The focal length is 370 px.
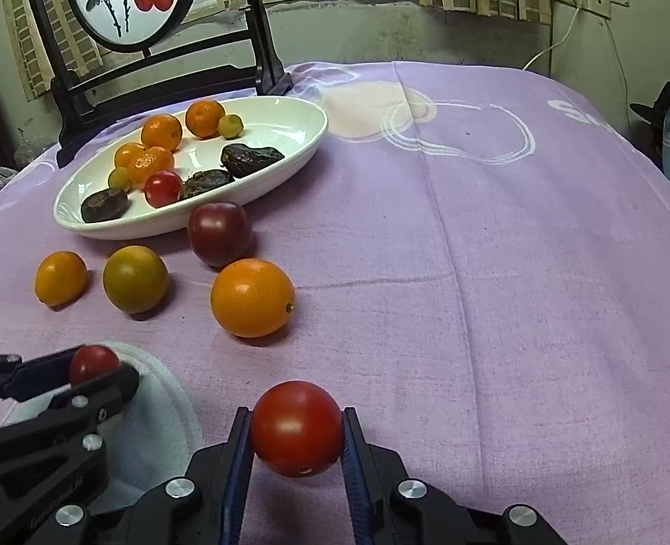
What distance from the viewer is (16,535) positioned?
0.045 meters

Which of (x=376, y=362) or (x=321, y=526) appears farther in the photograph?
(x=376, y=362)

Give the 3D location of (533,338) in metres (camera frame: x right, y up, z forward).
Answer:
(0.096, -0.028, 0.158)

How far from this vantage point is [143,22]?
0.375m

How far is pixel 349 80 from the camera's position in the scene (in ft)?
1.502

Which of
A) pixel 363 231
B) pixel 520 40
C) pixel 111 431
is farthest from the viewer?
pixel 520 40

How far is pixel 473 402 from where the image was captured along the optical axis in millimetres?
139

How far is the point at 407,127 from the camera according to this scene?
325mm

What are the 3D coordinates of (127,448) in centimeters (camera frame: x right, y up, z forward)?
(-9.2, -7.6, 13.3)

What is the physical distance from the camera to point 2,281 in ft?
0.794

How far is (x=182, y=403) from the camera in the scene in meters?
0.150

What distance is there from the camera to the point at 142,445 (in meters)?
0.135

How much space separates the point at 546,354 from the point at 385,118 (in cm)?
27.7

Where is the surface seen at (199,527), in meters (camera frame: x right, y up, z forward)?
(-0.027, -0.051, 0.059)

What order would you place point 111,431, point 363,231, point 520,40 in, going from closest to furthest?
point 111,431
point 363,231
point 520,40

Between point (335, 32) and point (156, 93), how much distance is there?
66.9 cm

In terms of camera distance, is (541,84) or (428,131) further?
(541,84)

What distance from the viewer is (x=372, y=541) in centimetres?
5.9

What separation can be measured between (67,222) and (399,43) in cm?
100.0

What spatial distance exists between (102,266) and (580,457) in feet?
0.999

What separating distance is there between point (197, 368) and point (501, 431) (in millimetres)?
139

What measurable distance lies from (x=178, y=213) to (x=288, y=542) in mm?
186

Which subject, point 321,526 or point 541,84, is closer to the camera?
point 321,526
